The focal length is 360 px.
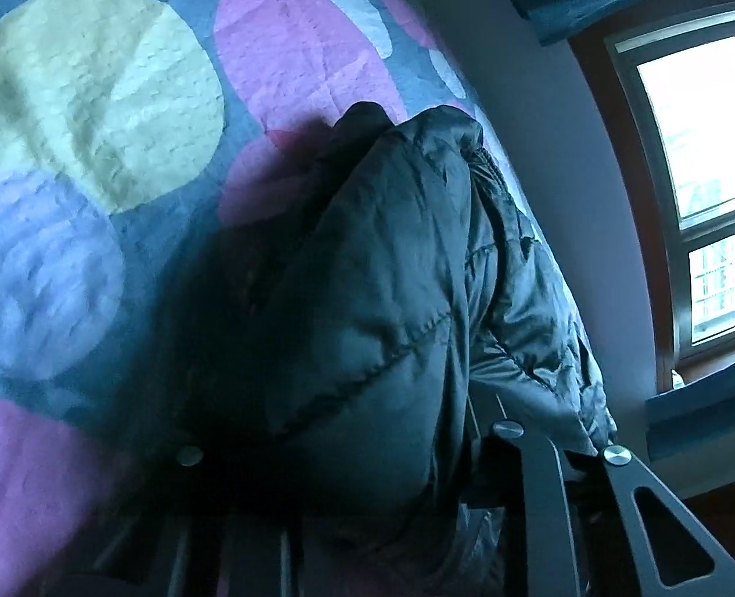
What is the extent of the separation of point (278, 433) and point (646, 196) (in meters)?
0.798

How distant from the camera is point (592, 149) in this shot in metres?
0.531

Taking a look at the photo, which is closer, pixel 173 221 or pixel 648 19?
pixel 173 221

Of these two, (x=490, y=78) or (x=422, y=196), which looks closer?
(x=422, y=196)

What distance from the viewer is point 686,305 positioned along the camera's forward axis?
747mm

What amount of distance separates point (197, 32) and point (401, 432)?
151 mm

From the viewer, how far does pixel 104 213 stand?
6.8 cm

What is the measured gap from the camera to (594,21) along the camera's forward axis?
376 millimetres

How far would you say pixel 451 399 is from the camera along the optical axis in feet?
0.300

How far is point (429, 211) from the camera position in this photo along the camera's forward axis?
0.108 meters

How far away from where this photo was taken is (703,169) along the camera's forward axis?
0.550m

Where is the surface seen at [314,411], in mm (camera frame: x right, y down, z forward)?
(-12, 25, 75)

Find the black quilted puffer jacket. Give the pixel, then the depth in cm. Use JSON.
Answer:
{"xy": [394, 293], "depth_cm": 9.1}

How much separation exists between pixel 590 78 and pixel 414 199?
2.036 ft

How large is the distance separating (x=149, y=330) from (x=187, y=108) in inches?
2.77

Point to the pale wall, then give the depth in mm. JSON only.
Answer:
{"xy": [526, 89], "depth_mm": 497}

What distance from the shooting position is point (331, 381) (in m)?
0.079

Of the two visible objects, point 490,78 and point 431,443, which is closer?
point 431,443

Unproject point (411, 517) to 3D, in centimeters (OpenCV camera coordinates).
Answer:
(1.0, 5.5, 7.8)
